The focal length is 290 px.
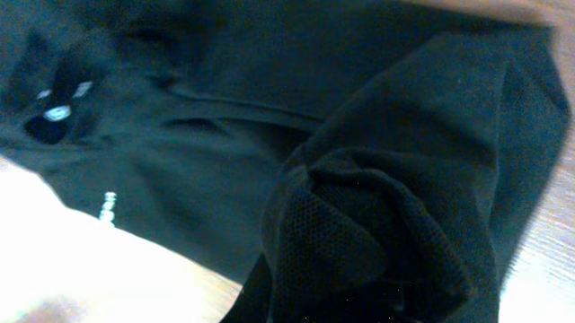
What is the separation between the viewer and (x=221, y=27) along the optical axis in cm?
20.3

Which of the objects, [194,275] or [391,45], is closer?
[391,45]

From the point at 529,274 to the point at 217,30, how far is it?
24.3 cm

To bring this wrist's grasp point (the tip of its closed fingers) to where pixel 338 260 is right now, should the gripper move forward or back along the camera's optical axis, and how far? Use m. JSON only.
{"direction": "back", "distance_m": 0.024}

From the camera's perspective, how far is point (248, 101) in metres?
0.193

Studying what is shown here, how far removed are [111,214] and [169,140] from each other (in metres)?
0.093

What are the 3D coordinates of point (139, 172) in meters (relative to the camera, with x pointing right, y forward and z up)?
(-0.120, 0.239, -0.010)

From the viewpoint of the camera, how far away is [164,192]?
0.234 meters

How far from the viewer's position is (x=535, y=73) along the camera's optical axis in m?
0.150

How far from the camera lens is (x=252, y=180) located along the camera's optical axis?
20.6 centimetres

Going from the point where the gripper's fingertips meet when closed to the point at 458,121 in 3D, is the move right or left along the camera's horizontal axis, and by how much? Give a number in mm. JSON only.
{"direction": "right", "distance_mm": 80}

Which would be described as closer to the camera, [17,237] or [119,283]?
[119,283]

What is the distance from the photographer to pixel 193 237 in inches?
9.07

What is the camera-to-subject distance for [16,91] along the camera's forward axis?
0.824 ft

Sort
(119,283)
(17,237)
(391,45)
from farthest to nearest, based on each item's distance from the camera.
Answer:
(17,237), (119,283), (391,45)

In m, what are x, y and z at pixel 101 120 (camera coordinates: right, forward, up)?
(-0.144, 0.228, 0.032)

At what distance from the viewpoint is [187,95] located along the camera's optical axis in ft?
0.667

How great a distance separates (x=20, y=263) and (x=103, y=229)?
14.7cm

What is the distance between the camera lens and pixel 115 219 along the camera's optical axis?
0.250 m

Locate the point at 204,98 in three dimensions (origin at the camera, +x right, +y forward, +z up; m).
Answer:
(-0.055, 0.201, 0.043)

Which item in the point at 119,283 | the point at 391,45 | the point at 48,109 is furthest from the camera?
the point at 119,283

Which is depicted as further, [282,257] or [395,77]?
[395,77]

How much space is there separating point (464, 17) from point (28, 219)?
436 millimetres

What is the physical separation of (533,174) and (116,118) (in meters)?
0.275

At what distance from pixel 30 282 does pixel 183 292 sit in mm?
216

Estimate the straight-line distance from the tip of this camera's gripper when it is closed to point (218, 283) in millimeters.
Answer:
161

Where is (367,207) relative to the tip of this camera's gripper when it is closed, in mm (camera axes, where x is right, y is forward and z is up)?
(23, -15, 22)
